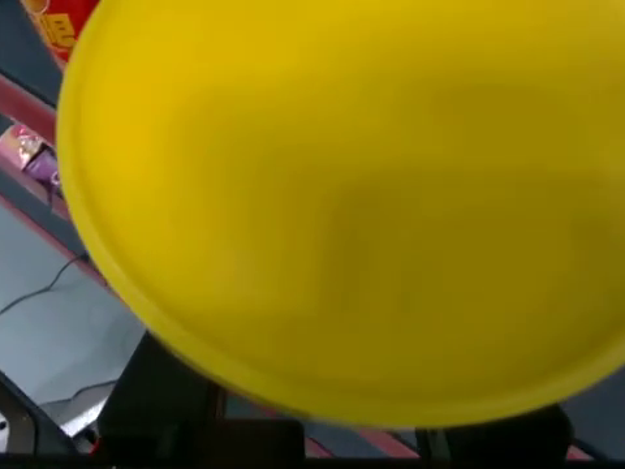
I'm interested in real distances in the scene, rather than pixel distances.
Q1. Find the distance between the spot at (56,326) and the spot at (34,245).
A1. The distance is about 28 cm.

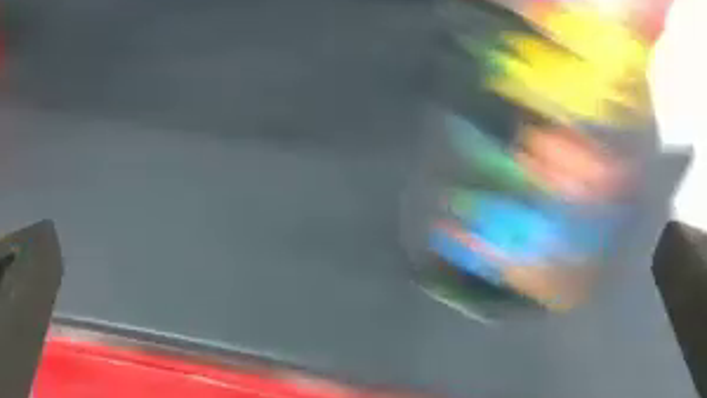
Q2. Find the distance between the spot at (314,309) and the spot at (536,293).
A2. The distance is about 10 cm.

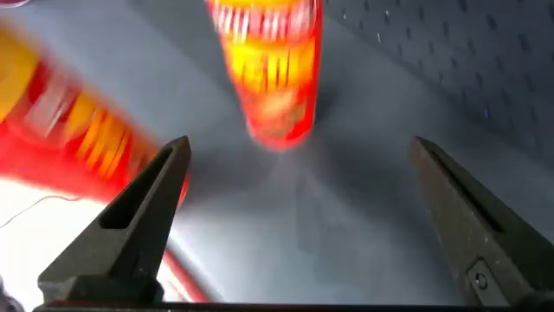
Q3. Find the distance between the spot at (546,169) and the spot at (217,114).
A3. The distance is about 32 cm.

